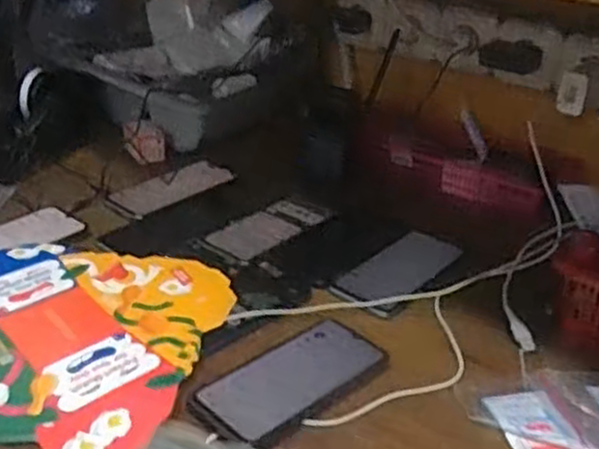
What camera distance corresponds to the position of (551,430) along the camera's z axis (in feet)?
1.97

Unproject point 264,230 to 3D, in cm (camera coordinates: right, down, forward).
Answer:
(-4.0, 0.7, 84.6)

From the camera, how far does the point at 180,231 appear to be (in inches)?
34.27

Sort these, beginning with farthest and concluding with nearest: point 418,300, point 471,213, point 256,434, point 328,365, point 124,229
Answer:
point 471,213, point 124,229, point 418,300, point 328,365, point 256,434

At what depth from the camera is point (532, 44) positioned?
894mm

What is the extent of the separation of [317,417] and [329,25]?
62.5 centimetres

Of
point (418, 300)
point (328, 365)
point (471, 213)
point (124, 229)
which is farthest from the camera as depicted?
point (471, 213)

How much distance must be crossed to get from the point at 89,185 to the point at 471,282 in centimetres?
51.2

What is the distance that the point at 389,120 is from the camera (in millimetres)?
981

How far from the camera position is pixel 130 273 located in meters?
0.75

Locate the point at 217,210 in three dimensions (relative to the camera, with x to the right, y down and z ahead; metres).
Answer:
(-0.102, -0.017, 0.925)

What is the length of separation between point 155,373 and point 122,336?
2.30 inches

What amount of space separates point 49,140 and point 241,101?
0.891 feet

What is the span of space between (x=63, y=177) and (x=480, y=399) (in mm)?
607

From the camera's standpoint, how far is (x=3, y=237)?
0.83 meters

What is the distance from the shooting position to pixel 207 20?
1.09 m

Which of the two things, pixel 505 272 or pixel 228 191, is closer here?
pixel 505 272

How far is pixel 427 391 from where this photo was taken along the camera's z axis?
2.103ft

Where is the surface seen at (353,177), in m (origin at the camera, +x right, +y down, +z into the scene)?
(0.072, -0.064, 0.994)

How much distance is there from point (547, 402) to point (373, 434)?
5.97 inches

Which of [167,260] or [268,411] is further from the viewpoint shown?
[167,260]

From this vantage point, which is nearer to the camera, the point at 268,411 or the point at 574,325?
the point at 268,411

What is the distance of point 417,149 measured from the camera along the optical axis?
3.190 feet
